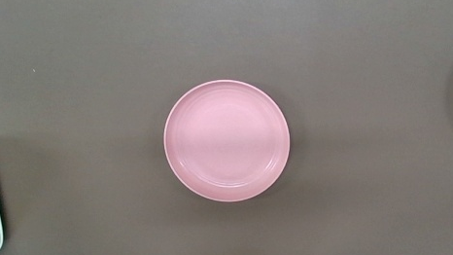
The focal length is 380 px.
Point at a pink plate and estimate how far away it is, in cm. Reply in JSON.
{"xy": [226, 131], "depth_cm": 60.9}
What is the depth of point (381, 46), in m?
0.575
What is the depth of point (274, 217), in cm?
65.2
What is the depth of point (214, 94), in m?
0.590
